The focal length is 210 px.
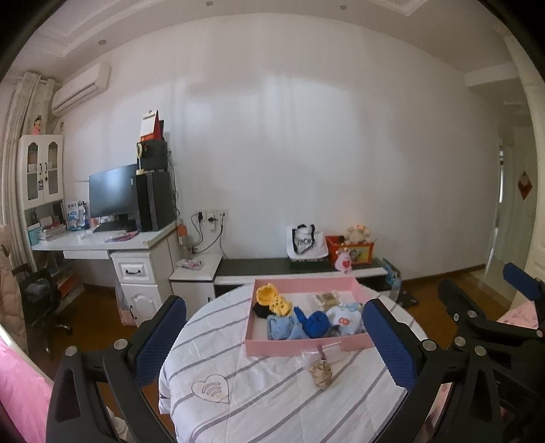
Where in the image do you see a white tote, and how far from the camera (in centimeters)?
[305, 242], 149.5 centimeters

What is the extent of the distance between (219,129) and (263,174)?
474mm

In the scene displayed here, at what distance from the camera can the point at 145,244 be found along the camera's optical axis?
40.94 inches

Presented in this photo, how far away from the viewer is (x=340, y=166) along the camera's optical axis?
4.851 feet

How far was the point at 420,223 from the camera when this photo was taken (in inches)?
64.76

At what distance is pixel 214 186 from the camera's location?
4.862 feet

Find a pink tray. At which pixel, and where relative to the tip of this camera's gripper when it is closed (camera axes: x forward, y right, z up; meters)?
(306, 345), offset (0.235, 0.064, -0.169)

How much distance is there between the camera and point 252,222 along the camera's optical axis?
5.180 ft

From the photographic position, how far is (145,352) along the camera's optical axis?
0.063m

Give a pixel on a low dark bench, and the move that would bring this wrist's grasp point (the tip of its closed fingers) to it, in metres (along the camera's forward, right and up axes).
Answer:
[299,268], offset (1.349, 0.189, -0.174)

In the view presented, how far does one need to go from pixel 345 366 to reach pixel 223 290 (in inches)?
42.32

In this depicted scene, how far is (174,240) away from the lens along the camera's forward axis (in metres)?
1.386

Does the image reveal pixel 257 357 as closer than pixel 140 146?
Yes

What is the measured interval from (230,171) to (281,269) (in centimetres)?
78.3

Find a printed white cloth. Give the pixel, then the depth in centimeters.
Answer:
(345,315), 41.8 centimeters

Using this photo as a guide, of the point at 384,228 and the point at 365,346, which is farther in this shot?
the point at 384,228

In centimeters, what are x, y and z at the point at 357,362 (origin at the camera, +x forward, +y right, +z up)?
(35.7, 17.3, -25.4)

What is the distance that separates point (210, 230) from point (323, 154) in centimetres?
102.3

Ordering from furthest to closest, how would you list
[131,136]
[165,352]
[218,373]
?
[131,136], [218,373], [165,352]

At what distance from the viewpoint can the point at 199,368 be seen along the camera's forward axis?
350 millimetres

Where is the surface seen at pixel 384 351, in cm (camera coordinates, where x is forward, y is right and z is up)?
(7.7, 5.1, -5.1)

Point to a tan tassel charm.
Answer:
(320,373)

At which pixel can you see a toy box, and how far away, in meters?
[351, 249], 1.448 meters
